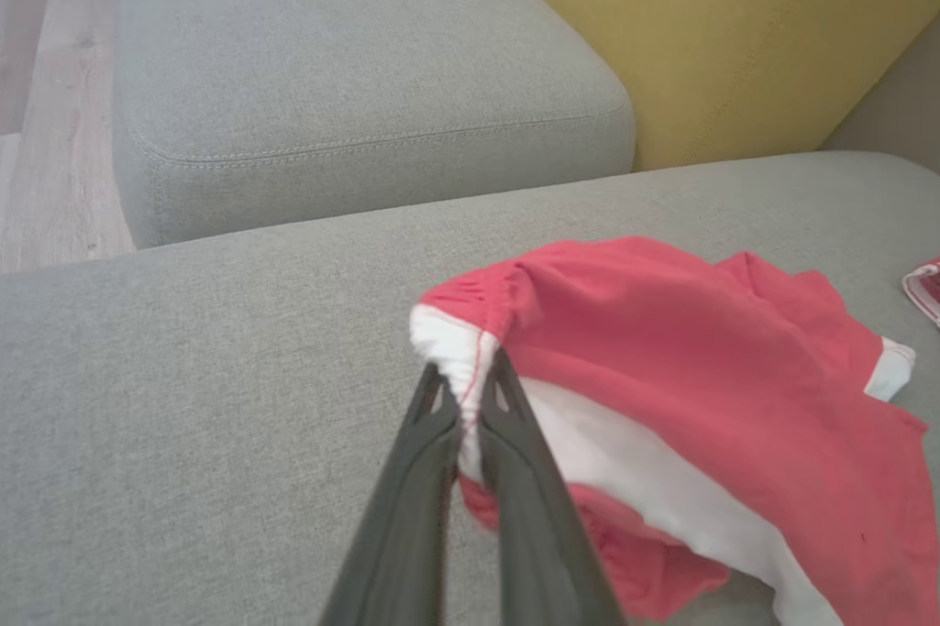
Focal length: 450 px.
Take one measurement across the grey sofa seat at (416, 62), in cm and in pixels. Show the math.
True span ≈ 53.9 cm
Edge pixels: (114, 109), (581, 37)
Span in the image = √((581 − 114)² + (109 − 37)²) = 473 px
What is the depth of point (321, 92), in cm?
40.6
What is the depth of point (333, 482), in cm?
19.3
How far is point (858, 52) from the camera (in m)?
0.494
